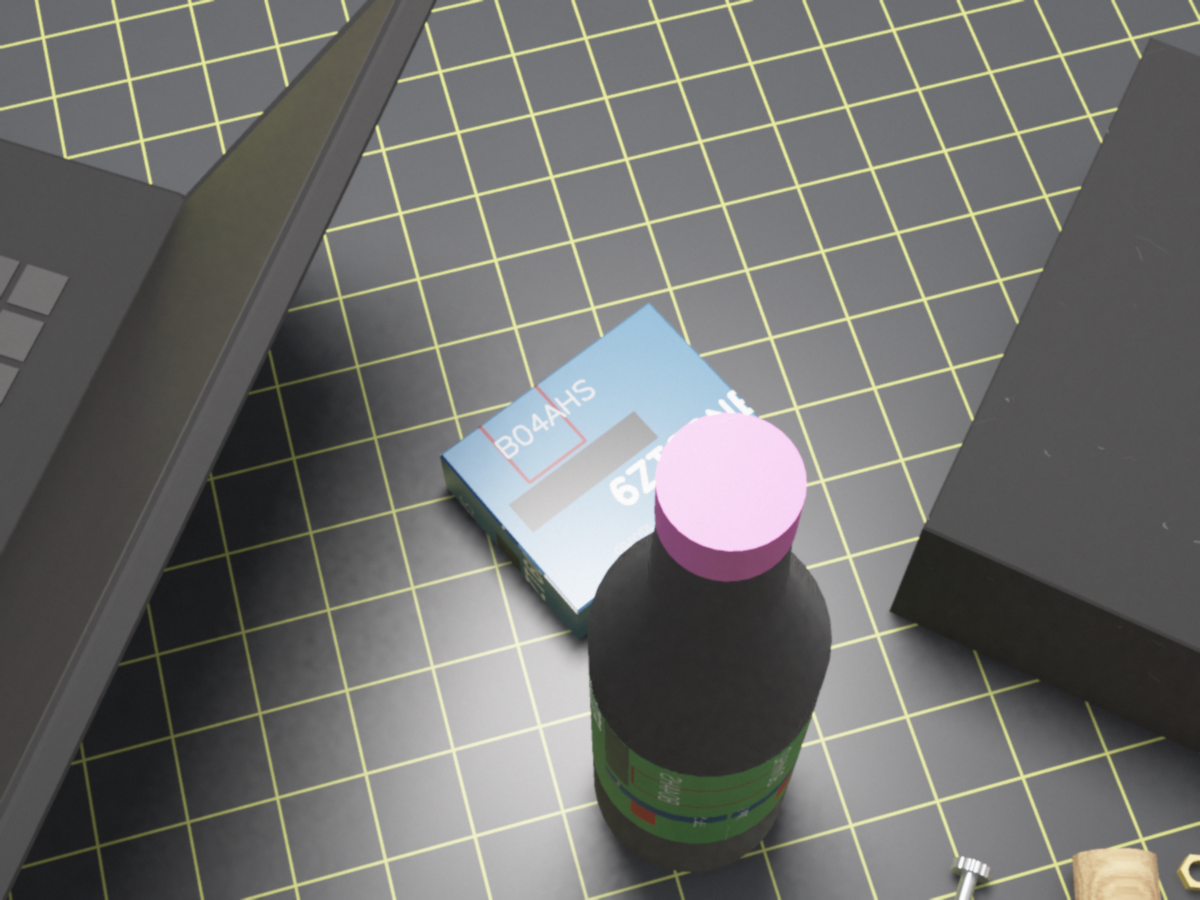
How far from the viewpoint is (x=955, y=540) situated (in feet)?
1.732

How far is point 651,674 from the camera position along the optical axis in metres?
0.423

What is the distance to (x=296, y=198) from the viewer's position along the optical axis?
1.447 ft

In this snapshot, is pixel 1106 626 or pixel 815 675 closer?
pixel 815 675

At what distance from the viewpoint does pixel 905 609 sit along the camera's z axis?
58.7cm

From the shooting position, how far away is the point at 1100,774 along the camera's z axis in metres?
0.573

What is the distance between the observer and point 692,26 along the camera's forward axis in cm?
69.4

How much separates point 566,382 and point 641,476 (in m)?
0.042

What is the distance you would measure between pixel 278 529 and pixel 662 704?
8.74 inches

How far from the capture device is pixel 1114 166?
580mm

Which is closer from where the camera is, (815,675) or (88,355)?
(815,675)

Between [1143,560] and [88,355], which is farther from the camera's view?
[88,355]

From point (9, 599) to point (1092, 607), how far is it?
308 mm

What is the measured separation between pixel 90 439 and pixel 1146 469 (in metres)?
0.311

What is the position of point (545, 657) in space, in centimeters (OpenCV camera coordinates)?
(-1.8, 6.7, 59.0)

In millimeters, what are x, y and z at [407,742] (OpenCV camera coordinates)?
(-61, 93, 579)

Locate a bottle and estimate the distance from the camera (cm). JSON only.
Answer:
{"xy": [707, 651], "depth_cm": 40.8}

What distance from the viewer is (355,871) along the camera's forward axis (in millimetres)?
562
